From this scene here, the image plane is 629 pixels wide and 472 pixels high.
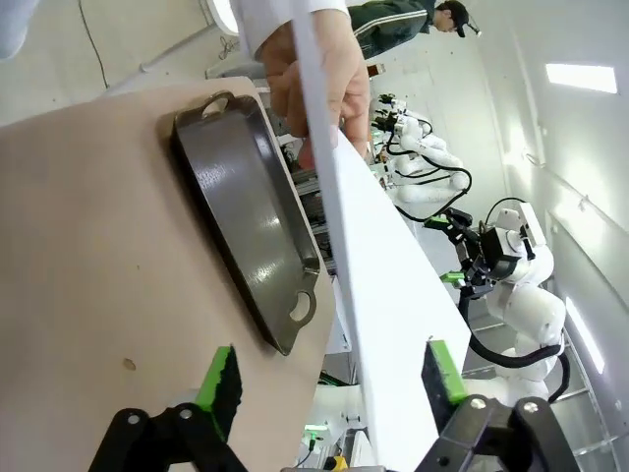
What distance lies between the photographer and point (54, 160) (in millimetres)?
248

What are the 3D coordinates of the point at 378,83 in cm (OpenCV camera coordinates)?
(84.8, -235.2, 455.3)

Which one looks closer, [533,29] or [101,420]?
[101,420]

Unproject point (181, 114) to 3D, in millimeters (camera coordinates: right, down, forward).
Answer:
(-177, -176, 412)

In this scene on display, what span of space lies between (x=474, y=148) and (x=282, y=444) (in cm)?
481.8

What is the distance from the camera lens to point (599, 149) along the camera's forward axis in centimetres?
209.7

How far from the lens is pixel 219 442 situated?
80 millimetres

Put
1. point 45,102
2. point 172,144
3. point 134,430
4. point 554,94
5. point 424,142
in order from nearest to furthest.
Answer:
1. point 134,430
2. point 172,144
3. point 45,102
4. point 424,142
5. point 554,94

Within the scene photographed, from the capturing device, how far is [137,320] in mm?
314

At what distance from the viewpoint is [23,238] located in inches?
8.24

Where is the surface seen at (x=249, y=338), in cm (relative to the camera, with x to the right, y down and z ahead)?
(-10.1, 12.8, 50.0)

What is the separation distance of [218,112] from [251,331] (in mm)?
349

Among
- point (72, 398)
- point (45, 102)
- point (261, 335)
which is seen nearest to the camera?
point (72, 398)

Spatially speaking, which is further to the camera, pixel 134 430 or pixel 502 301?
pixel 502 301

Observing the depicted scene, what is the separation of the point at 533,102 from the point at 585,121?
95.5 cm

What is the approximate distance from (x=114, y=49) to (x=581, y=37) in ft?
10.020

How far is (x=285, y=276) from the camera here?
653 mm

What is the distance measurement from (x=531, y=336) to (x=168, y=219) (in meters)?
0.639

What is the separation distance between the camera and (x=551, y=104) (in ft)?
8.626

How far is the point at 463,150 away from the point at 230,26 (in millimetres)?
4488

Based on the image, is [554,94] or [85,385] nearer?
[85,385]

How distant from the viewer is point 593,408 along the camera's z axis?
268.1 centimetres

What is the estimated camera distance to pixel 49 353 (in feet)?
0.696
